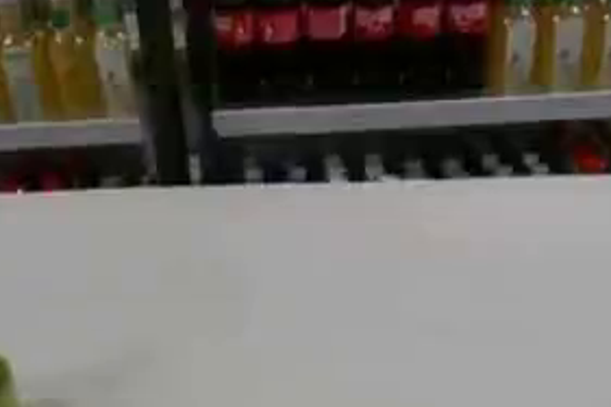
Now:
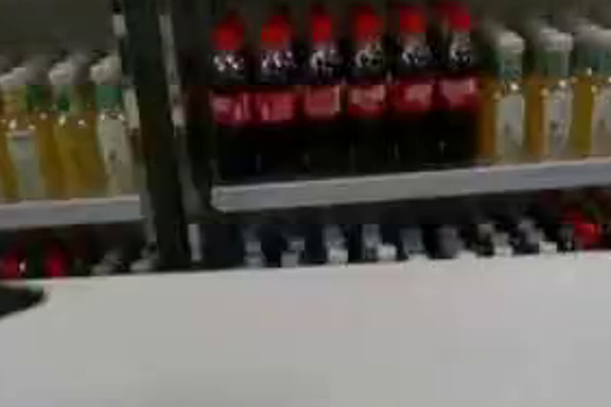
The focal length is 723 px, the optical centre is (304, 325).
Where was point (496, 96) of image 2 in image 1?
[506, 22]
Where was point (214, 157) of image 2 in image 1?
[215, 80]
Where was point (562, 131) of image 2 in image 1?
[572, 61]
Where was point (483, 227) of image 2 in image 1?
[488, 159]
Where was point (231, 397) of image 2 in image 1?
[232, 306]
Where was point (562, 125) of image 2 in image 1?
[572, 54]
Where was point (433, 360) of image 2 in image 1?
[436, 275]
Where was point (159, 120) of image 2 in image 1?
[160, 40]
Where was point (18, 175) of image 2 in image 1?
[14, 93]
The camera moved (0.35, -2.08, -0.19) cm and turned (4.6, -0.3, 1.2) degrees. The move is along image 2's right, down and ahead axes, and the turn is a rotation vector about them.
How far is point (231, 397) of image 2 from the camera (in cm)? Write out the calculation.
In image 1: (232, 306)
Lens distortion: small
Corrected for the turn = (232, 306) rotated by (-4.6, 0.3, -1.2) degrees = (236, 366)
Shift in y = 366 - 397 = -31 px
Pixels from centre = 366 - 325 = 41 px
Depth = (focal length * move down - pixels from centre * move ahead) / shift = (723 * (-2.08) - 41 * (-0.19)) / (-31) = (-1503.84 - (-7.79)) / (-31) = -1496.05 / (-31) = 48.3 cm
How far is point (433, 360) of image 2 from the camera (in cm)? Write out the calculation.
In image 1: (436, 275)
Lens distortion: small
Corrected for the turn = (436, 275) rotated by (-4.6, 0.3, -1.2) degrees = (439, 330)
Shift in y = 330 - 360 = -30 px
Pixels from centre = 330 - 325 = 5 px
Depth = (focal length * move down - pixels from centre * move ahead) / shift = (723 * (-2.08) - 5 * (-0.19)) / (-30) = (-1503.84 - (-0.95)) / (-30) = -1502.89 / (-30) = 50.1 cm
